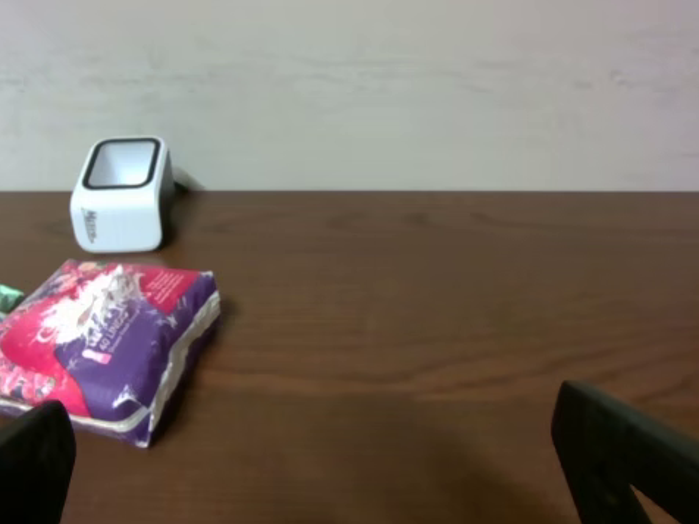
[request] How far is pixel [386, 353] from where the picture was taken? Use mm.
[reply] 357
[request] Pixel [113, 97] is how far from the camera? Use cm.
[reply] 53.2
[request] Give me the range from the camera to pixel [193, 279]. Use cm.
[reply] 33.5
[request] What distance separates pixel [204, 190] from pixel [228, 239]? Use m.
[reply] 0.135
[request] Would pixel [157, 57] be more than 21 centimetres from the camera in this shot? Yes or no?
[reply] Yes
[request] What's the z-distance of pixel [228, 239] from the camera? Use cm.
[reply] 49.7
